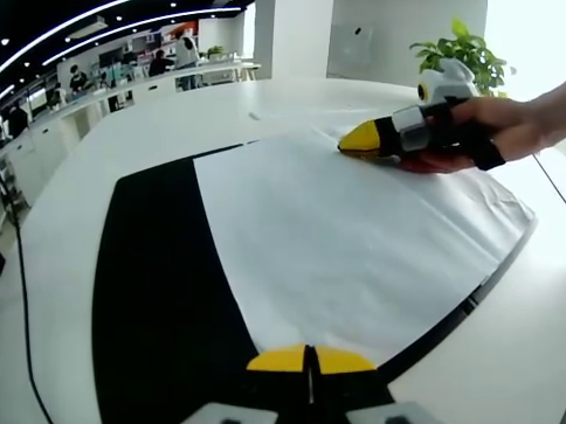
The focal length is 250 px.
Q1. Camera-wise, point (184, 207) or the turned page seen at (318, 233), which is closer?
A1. turned page seen at (318, 233)

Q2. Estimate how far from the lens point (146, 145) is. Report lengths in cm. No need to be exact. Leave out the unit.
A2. 37

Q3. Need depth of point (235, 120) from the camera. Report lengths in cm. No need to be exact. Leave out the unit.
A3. 44

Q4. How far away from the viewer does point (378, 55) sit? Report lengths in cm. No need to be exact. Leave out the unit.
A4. 246

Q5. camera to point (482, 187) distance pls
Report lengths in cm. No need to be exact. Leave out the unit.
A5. 24

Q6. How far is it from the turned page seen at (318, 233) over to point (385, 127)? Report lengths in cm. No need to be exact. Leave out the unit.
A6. 14

